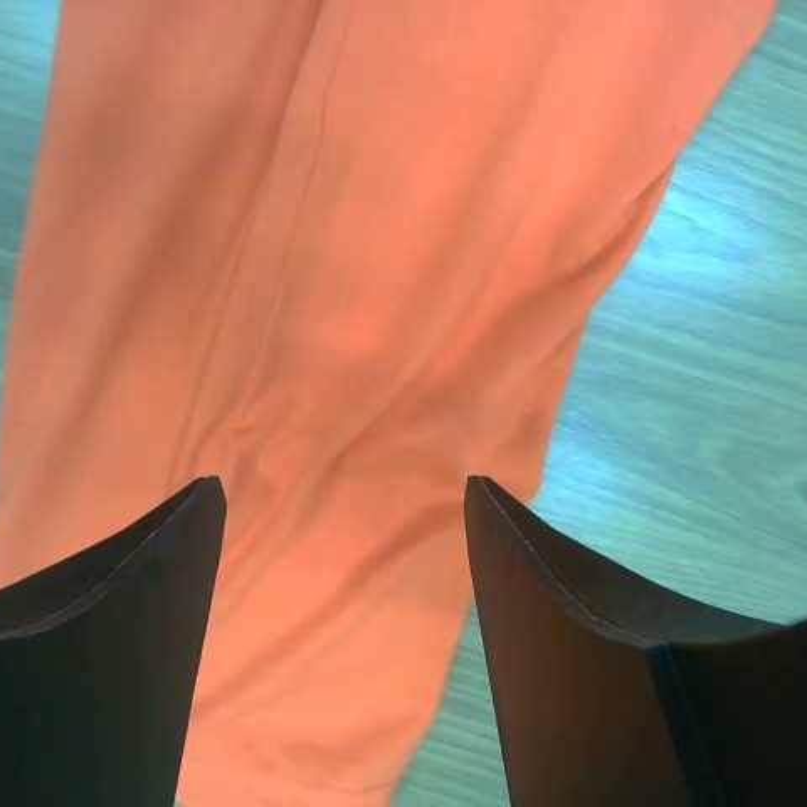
### What's the depth to the orange cloth at (332, 227), in mm? Tell me briefly.
About 222 millimeters.

### How far to the side of the end effector does the orange cloth at (332, 227) lie, in mm? Tell me briefly.
Roughly 5 millimeters to the left for the orange cloth at (332, 227).

